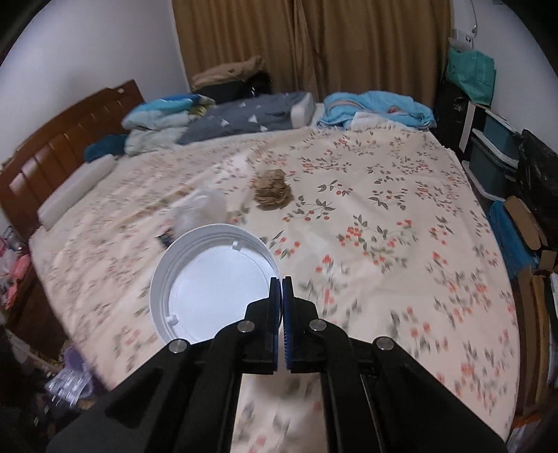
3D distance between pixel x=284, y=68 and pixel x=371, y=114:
55.2 inches.
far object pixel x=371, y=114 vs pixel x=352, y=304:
Pixel x=371, y=114.
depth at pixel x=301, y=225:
15.5 inches.
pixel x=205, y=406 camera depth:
1.6 inches.
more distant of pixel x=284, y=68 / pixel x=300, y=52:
Pixel x=284, y=68.
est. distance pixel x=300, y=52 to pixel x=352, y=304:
75.2 inches.
